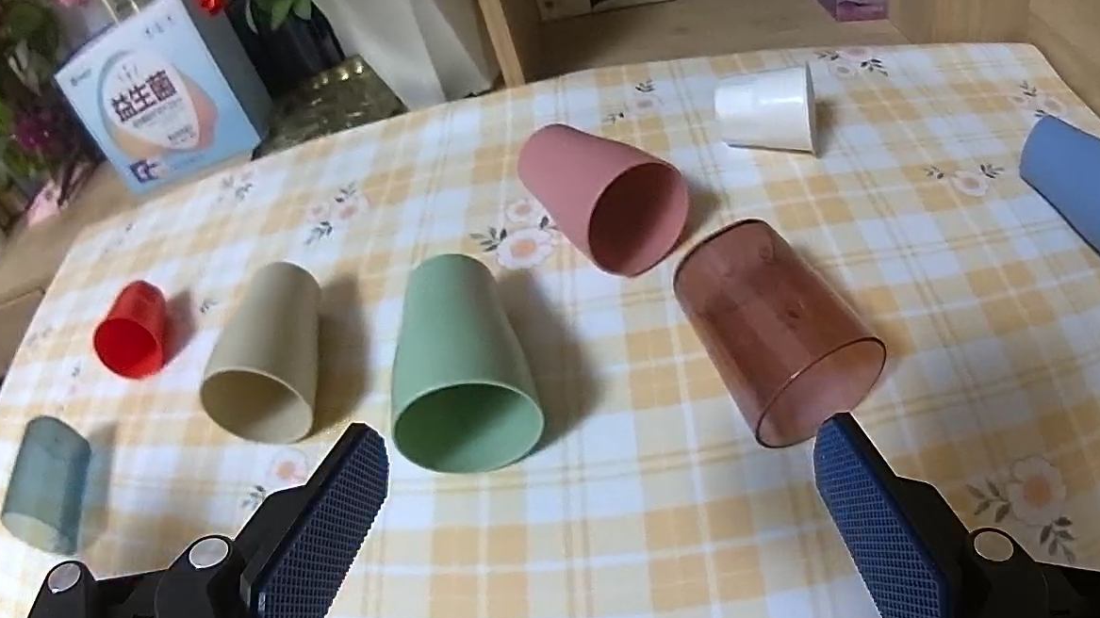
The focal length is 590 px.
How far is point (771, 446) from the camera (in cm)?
25.7
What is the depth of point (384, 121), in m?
0.544
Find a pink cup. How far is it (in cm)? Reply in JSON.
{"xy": [566, 168], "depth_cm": 33.8}
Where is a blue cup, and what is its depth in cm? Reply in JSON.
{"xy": [1078, 180], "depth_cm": 28.2}
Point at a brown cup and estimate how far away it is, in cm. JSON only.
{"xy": [796, 359], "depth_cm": 21.9}
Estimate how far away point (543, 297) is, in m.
0.355
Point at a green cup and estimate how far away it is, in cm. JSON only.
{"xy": [466, 410], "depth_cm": 30.2}
